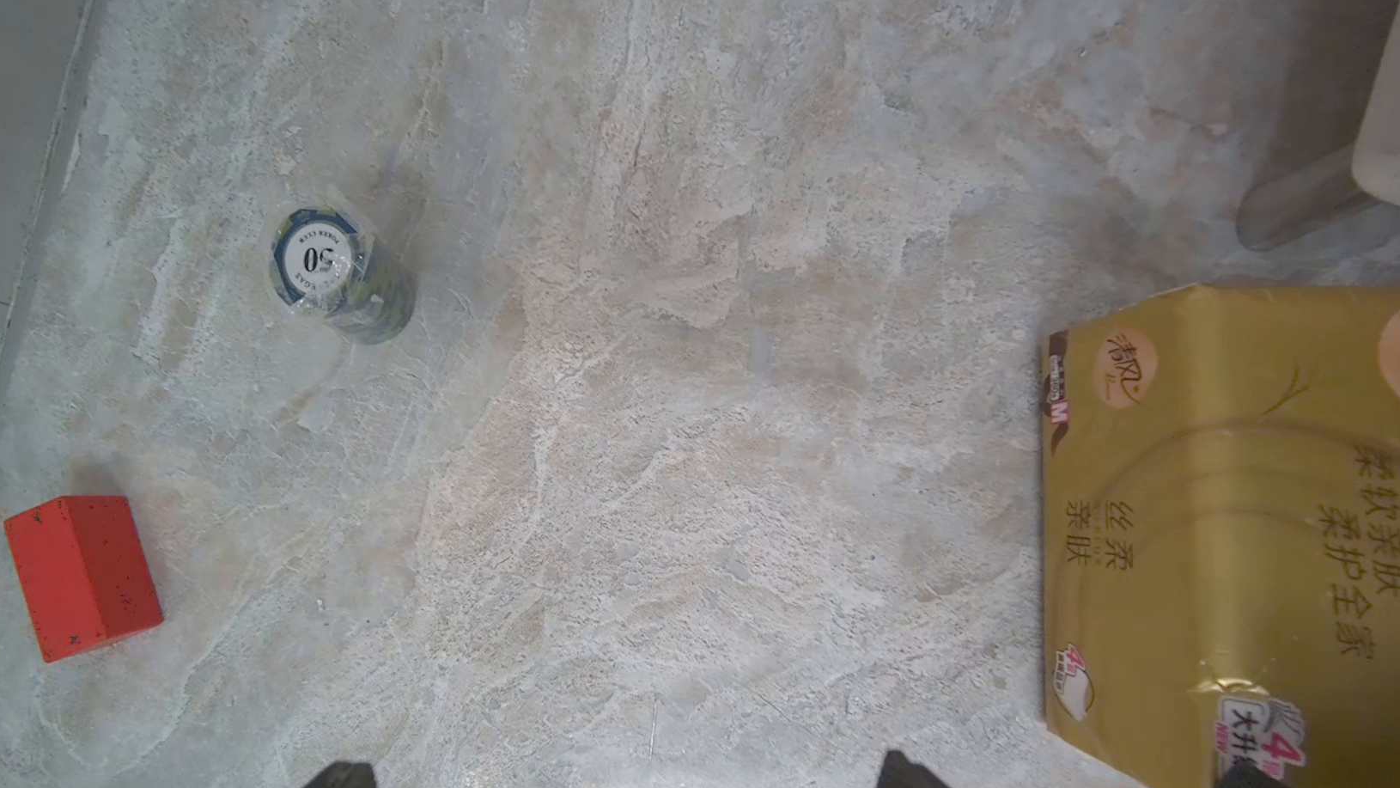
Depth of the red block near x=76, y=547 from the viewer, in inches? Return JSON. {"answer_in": 9.1}
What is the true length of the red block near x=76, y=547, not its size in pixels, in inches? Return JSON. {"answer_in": 2.3}
